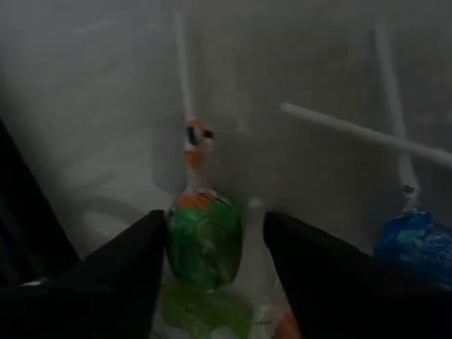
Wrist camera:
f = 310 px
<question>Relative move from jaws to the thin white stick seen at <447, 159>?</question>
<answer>0.06 m right, 0.03 m up, 0.02 m back</answer>
